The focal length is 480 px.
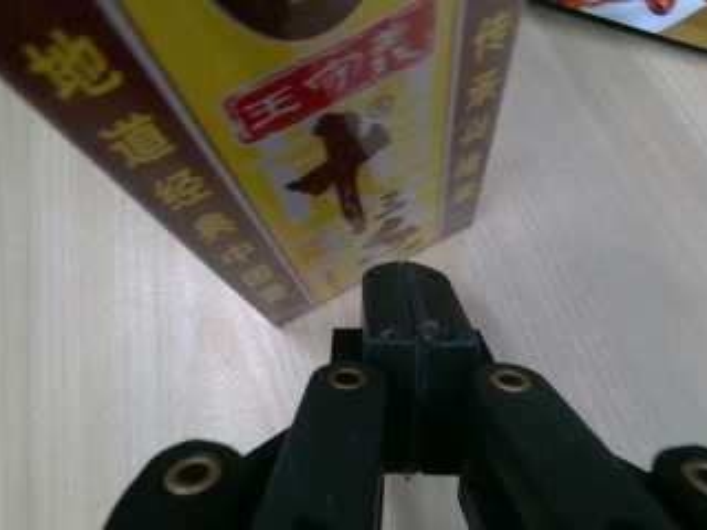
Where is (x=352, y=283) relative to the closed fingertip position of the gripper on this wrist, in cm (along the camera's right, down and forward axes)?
(-0.9, -0.2, 0.3)

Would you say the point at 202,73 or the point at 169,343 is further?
the point at 169,343

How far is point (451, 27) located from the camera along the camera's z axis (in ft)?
0.20

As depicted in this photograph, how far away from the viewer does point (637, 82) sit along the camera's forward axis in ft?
0.44

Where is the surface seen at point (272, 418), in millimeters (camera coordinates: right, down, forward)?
(-19, 35, 111)

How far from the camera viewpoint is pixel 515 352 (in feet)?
0.36

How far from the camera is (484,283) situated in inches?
4.63

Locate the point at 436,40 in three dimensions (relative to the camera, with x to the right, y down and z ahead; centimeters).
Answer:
(1.1, -2.9, 6.2)

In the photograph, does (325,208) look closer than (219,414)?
Yes

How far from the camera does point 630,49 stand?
140 mm

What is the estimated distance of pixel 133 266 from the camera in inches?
5.09

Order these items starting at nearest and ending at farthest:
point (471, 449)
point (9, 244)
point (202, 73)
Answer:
point (202, 73), point (471, 449), point (9, 244)

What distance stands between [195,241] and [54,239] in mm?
85

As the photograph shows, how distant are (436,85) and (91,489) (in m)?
0.11

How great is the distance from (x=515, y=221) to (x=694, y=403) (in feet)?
0.18

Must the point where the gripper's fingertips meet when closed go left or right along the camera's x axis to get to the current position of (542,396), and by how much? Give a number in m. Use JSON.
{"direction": "right", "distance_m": 0.017}

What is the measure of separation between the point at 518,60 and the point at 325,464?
0.13 meters

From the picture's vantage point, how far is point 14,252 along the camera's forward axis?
13.5cm

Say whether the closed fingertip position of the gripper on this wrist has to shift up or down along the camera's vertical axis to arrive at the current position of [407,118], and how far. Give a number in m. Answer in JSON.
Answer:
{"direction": "up", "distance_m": 0.029}

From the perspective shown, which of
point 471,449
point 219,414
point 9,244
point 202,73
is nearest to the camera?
point 202,73

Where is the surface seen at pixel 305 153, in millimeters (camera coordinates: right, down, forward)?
(-7, -16, 70)

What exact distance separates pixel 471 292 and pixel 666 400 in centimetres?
4.7

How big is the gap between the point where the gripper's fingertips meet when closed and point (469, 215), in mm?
28

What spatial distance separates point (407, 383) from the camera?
73mm

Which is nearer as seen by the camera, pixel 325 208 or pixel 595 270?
pixel 325 208

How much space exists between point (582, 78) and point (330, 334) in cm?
10.3

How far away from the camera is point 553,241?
0.393 feet
